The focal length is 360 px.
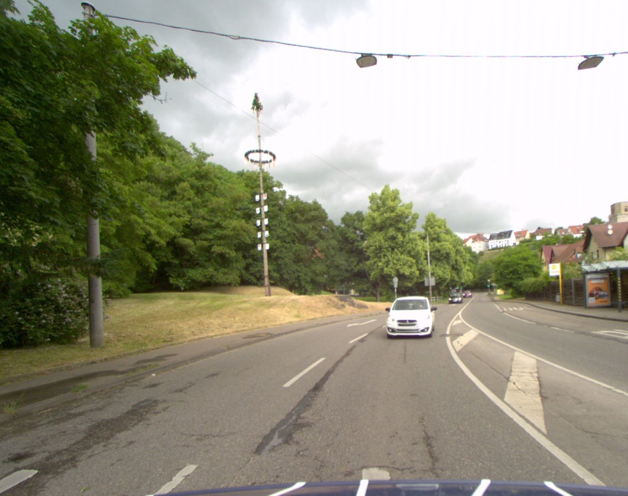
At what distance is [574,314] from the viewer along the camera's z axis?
18.1 m

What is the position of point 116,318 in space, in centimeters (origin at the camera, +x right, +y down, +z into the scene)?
(-908, 340, 1813)

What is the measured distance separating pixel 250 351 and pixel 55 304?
5.48 metres

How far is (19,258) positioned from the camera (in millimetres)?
8391

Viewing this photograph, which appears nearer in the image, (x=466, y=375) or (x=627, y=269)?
(x=466, y=375)

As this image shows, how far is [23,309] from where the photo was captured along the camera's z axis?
11.0 metres

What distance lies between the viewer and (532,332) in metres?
12.9

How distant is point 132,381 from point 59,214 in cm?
347

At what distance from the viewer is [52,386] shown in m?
7.61

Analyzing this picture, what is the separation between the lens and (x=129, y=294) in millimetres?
27636

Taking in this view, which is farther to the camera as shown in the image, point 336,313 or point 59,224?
point 336,313

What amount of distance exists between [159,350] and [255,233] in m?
31.4

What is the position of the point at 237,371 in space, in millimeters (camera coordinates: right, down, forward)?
(-1716, 2884, 8381)

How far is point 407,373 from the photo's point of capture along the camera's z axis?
282 inches

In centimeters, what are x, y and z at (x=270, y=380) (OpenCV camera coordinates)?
(-85, 274, 737)

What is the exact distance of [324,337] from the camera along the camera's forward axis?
1422 cm

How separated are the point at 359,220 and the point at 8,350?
6024 centimetres

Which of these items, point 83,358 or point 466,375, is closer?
point 466,375

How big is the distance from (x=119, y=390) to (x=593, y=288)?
2473 centimetres

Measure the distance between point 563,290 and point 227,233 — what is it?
3209cm

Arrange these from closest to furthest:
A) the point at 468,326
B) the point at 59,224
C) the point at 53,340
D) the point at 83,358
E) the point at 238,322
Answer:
1. the point at 59,224
2. the point at 83,358
3. the point at 53,340
4. the point at 468,326
5. the point at 238,322

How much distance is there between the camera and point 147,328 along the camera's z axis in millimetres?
14976

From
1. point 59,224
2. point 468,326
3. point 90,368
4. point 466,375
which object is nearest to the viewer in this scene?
point 466,375
